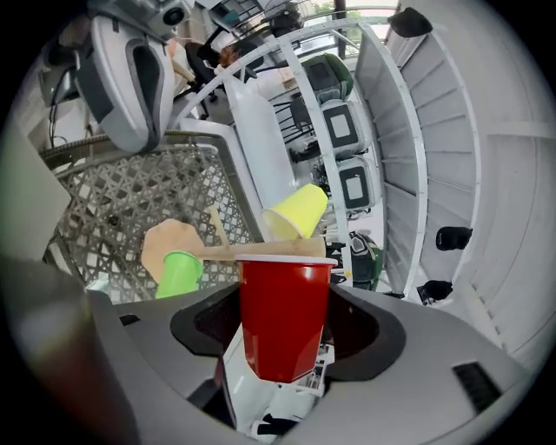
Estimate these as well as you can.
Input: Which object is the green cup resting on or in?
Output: The gray lattice-patterned basket
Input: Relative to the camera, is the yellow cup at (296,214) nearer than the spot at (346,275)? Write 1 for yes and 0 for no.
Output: 1
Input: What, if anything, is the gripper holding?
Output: The gripper is holding a red cup with a white rim.
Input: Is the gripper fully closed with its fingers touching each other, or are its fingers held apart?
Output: Held apart
